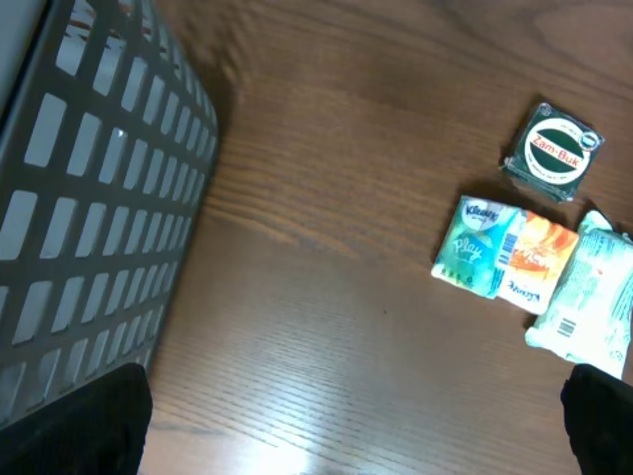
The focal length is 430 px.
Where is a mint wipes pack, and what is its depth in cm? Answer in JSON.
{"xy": [485, 226], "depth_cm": 34.2}
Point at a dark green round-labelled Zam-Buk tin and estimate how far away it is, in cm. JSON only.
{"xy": [550, 160], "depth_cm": 35.9}
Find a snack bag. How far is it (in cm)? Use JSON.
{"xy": [547, 242], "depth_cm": 35.1}
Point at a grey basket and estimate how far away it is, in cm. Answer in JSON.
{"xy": [73, 169], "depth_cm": 18.2}
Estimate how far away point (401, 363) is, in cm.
37.7
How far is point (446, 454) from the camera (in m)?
0.374
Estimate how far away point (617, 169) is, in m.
0.381
